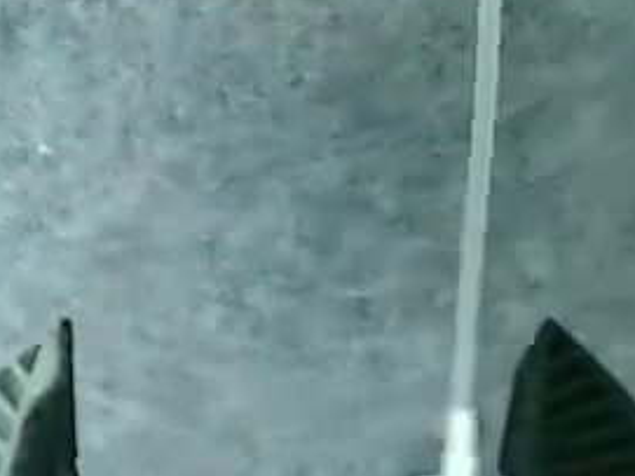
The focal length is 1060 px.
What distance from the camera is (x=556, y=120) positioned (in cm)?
19.4

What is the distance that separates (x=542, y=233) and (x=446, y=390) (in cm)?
3.3

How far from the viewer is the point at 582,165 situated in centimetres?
19.6

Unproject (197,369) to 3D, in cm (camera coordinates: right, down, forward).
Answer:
(-2.2, 2.5, 19.6)

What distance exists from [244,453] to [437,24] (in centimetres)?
8.6

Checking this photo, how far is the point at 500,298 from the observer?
0.648 ft

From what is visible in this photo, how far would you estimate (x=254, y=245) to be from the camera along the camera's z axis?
194mm

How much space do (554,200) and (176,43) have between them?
0.241 ft

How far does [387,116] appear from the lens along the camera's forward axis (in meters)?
0.193

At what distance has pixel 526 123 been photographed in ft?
0.636

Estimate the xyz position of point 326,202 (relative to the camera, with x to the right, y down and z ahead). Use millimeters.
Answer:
(2, -6, 194)

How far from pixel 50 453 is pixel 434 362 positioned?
0.100 metres

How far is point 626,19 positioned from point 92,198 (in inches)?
3.93

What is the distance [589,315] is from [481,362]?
2.1 centimetres

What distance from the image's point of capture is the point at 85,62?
7.42 inches

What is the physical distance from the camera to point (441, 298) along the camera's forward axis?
197 millimetres

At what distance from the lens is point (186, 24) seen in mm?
189

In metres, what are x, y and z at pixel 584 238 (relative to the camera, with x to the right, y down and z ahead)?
(0.048, 0.000, 0.197)
